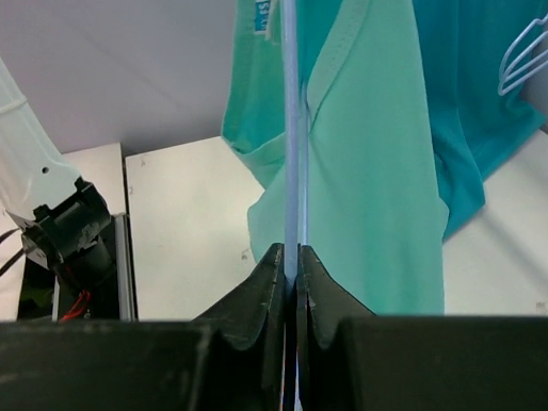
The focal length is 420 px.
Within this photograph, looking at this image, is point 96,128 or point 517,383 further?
point 96,128

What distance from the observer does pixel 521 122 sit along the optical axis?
2.311 ft

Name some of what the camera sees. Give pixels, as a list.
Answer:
- hanger wire (291, 99)
- hanging t-shirt (374, 176)

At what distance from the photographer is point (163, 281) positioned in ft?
1.742

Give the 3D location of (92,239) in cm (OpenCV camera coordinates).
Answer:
(-20.2, 3.7, 47.5)

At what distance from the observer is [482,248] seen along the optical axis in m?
0.536

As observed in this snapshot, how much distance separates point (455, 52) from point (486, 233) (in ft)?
0.922

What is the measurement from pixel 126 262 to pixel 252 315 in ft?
1.663

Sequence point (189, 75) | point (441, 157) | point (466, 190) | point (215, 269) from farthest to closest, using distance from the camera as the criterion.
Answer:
1. point (189, 75)
2. point (441, 157)
3. point (466, 190)
4. point (215, 269)

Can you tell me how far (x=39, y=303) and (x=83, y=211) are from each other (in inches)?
5.99

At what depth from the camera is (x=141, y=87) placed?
2.275 feet

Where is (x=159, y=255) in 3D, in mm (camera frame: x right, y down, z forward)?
(-151, 65, 564)

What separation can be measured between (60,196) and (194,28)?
1.187ft

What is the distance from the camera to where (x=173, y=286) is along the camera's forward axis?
524mm

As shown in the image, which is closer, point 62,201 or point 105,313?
point 62,201

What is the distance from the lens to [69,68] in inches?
25.30

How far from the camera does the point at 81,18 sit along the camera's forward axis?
60.0 centimetres

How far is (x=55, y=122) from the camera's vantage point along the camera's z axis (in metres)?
0.694
